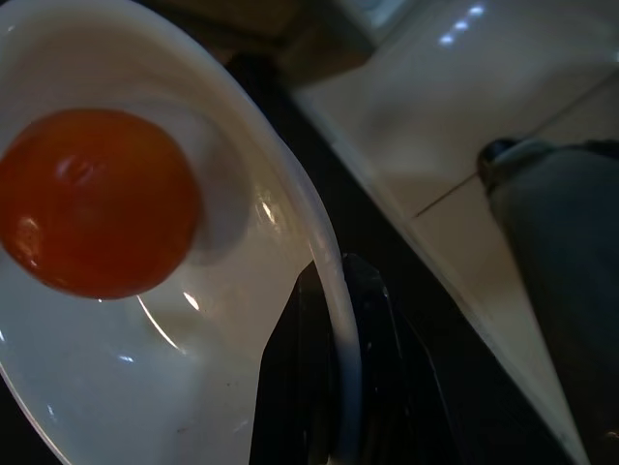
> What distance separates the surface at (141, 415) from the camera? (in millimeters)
I'd say 148 mm.
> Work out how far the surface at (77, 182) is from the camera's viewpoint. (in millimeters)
About 90 mm.
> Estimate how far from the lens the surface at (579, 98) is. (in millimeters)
532 mm from the camera.
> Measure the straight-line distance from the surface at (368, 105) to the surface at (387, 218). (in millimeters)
Estimated: 186 mm.
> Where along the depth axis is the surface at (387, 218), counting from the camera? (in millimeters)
Close to 661 mm.
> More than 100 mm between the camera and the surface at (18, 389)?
Yep
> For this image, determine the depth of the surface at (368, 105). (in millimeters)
Approximately 632 mm.
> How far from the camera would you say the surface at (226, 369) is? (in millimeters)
It's roughly 139 mm from the lens.
